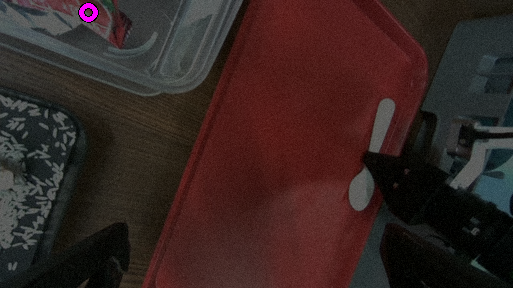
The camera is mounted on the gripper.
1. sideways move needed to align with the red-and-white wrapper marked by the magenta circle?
It's 4 in to the left.
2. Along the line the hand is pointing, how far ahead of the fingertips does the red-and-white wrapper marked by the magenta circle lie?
4 in along the approach axis.
